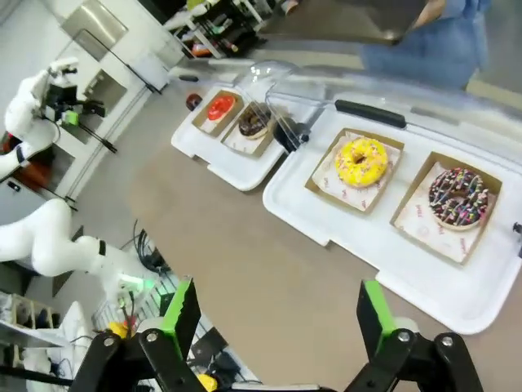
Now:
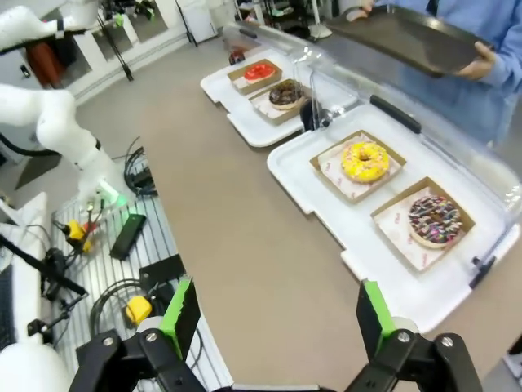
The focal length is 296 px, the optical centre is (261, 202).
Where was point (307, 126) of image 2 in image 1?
[288, 148]
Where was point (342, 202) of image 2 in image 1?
[356, 216]
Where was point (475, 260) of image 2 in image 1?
[516, 227]
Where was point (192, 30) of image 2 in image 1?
[149, 81]
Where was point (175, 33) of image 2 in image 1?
[136, 90]
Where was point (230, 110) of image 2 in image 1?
[208, 160]
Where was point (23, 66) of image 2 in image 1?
[10, 183]
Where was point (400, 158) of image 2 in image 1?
[395, 142]
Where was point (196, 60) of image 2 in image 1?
[165, 108]
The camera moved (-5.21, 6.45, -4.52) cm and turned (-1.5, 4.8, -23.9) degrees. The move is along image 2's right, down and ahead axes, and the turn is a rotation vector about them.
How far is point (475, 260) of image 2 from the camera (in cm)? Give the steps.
Match in image 1: (516, 227)
Lens distortion: too large to triangulate
Depth ≈ 35.5 cm
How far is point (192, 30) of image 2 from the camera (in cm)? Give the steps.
Match in image 1: (149, 81)
Lens distortion: too large to triangulate
Depth ≈ 367.0 cm
